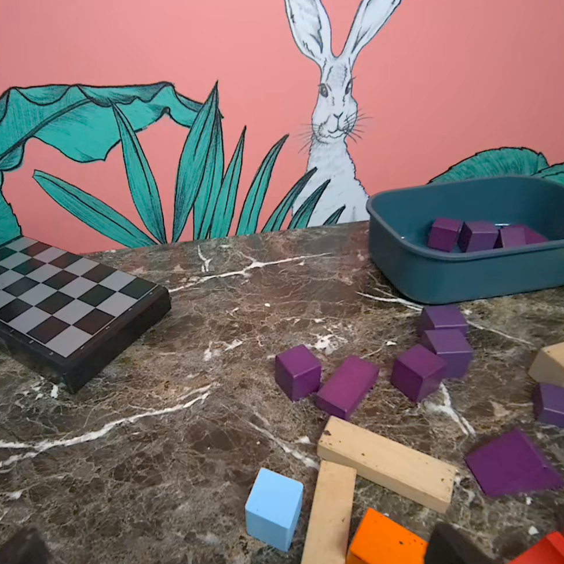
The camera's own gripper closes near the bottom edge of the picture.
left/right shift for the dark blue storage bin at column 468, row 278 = right by 24 cm
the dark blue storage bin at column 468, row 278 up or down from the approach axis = down
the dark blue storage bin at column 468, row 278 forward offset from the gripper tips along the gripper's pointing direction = 31 cm
